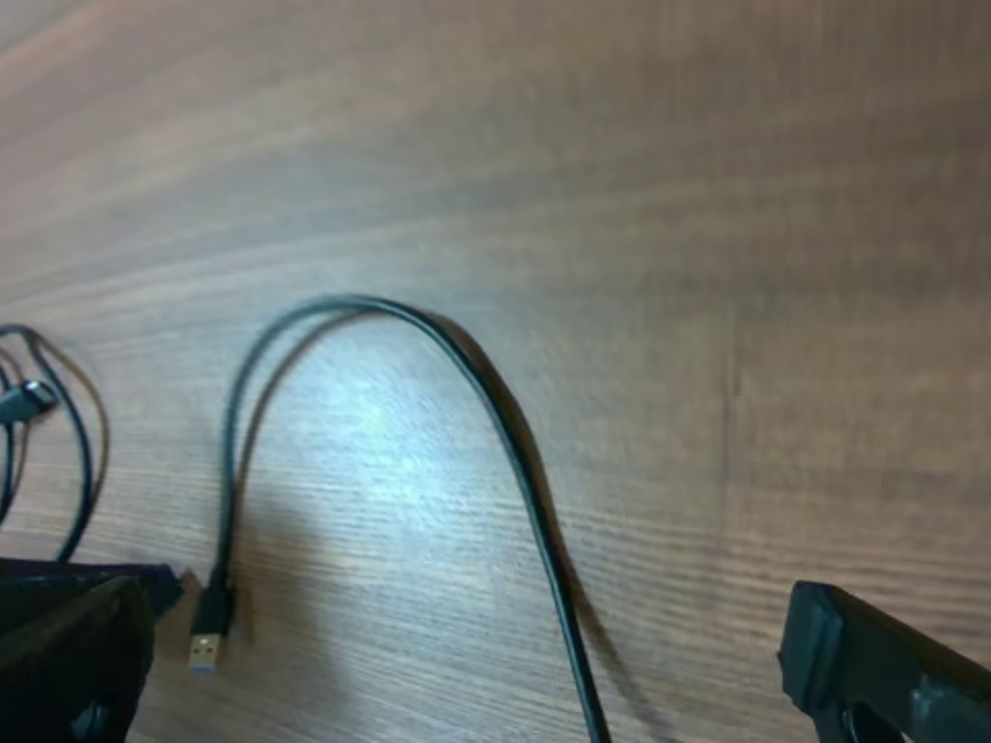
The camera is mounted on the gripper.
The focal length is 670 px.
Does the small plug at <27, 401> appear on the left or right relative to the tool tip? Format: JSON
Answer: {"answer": "left"}
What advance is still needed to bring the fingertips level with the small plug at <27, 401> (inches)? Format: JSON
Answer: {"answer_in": 10.9}
